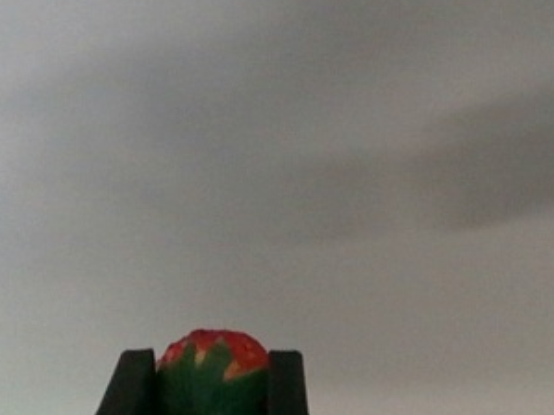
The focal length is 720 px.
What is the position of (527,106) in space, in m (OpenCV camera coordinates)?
(0.065, -0.026, 0.186)

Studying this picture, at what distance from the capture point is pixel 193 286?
10.77 inches

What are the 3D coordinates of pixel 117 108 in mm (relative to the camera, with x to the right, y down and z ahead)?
(-51, -32, 228)

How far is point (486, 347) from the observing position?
0.818ft

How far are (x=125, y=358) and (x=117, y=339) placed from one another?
0.159 metres

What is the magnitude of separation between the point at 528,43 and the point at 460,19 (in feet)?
0.058

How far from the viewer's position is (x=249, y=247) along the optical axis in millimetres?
251

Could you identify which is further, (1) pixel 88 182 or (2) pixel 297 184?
(1) pixel 88 182

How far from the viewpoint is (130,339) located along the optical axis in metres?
0.309

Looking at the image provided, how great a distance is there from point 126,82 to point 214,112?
0.096ft

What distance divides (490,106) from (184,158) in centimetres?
9.8

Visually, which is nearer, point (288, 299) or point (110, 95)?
point (110, 95)

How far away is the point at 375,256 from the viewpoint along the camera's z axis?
23.7 cm

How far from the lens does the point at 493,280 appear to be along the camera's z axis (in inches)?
9.02

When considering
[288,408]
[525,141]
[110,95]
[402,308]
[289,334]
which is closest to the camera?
[288,408]

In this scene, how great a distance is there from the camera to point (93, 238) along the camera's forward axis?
0.273m

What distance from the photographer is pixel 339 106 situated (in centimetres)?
20.3

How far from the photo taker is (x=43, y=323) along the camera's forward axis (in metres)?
0.320

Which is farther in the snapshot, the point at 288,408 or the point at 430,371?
the point at 430,371

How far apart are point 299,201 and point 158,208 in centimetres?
5.3

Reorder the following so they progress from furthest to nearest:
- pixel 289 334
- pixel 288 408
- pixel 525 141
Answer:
pixel 289 334 → pixel 525 141 → pixel 288 408

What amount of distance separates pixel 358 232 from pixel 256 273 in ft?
0.148

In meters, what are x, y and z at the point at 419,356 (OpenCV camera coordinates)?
(0.050, 0.052, 0.263)
